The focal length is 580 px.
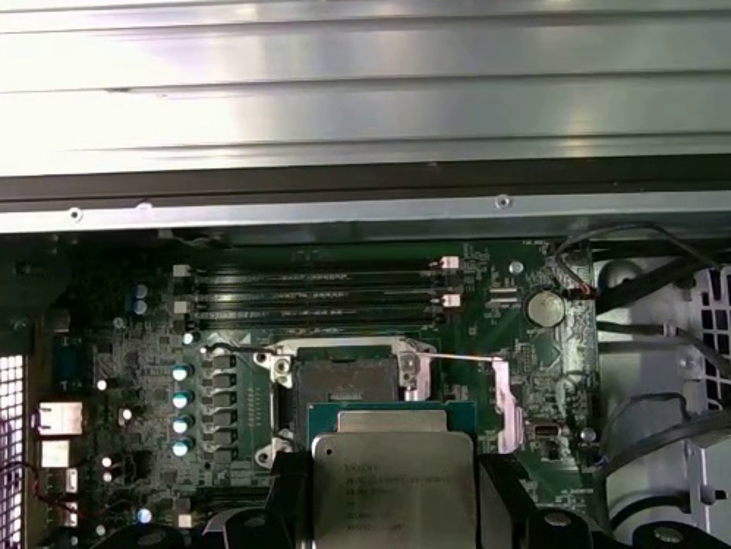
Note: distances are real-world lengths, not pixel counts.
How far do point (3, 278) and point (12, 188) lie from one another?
73mm

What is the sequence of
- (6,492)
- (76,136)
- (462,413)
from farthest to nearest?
1. (76,136)
2. (6,492)
3. (462,413)

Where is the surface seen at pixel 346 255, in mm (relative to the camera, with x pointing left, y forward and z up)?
(11, 333, 11)

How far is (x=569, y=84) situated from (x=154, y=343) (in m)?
0.297

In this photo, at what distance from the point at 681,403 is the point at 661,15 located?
0.240 metres

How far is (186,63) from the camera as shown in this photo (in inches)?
14.20

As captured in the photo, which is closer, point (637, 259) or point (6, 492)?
point (6, 492)

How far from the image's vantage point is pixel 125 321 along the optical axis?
33.3 centimetres

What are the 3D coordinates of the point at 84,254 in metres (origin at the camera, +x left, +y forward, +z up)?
(0.164, 0.334, 0.012)

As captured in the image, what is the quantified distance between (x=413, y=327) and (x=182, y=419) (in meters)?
0.140

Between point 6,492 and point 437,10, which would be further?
point 437,10

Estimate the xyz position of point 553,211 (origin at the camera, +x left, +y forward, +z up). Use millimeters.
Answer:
(-60, 184, 20)

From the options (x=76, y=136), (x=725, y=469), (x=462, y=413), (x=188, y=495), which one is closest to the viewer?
(x=462, y=413)

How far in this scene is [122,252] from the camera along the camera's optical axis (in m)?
0.335

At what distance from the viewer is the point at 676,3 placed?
1.183ft

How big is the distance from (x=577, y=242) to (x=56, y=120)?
0.326m

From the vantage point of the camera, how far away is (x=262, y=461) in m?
0.327

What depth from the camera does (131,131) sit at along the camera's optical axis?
1.178ft

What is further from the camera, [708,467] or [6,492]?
[6,492]

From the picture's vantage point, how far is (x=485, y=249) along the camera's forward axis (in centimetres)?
33.3

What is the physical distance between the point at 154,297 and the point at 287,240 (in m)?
0.085

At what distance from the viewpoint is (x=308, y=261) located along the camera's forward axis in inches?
13.09

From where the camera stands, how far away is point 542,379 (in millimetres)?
329
